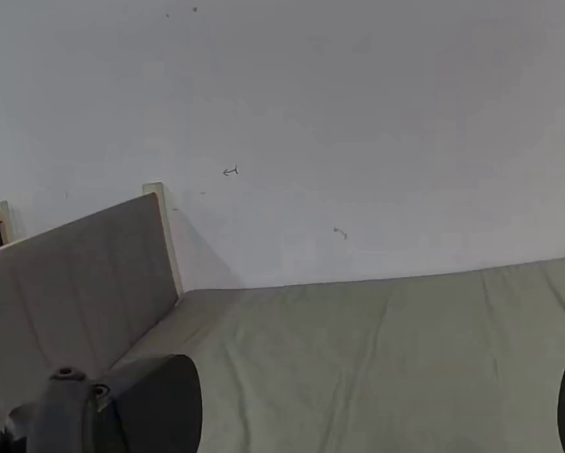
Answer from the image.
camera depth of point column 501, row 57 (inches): 35.7
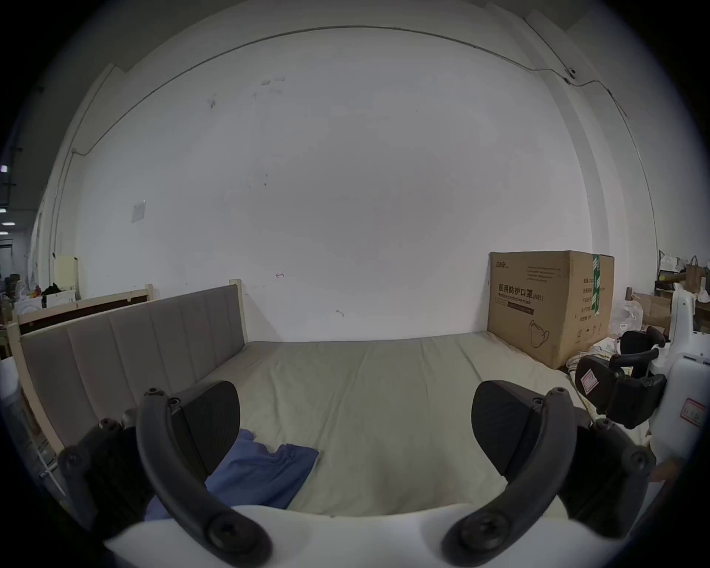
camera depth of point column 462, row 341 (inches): 40.3
